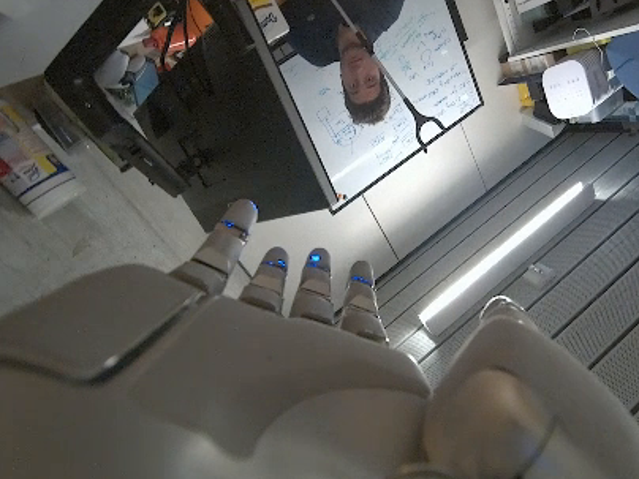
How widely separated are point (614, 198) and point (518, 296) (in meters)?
0.783

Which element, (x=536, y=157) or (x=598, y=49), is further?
(x=536, y=157)

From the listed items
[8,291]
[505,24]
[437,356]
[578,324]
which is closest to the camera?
[8,291]

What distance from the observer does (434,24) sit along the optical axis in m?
1.826

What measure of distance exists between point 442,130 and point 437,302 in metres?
0.949

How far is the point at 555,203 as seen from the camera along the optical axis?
1774 mm

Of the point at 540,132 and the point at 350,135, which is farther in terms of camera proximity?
the point at 540,132

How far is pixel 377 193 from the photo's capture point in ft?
7.638

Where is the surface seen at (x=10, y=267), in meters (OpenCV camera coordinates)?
(-0.484, 0.042, 0.671)

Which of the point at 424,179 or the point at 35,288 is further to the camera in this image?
the point at 424,179

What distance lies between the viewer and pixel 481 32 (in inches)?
84.04

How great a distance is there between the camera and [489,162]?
2395 mm

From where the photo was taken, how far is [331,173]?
6.407 feet

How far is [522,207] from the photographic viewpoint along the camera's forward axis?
210.8 centimetres

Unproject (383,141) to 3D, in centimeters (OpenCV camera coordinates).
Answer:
(37.2, -51.4, 194.6)

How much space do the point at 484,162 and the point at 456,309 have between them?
1161 millimetres

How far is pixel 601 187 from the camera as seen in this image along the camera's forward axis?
1782 mm

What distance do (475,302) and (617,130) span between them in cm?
154.7

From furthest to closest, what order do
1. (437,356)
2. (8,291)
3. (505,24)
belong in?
(505,24)
(437,356)
(8,291)

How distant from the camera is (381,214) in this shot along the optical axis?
7.789ft

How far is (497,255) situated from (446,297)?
1.168 ft

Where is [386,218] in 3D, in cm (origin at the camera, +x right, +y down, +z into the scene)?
(47.9, -13.3, 238.9)

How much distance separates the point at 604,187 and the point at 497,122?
83.7 cm
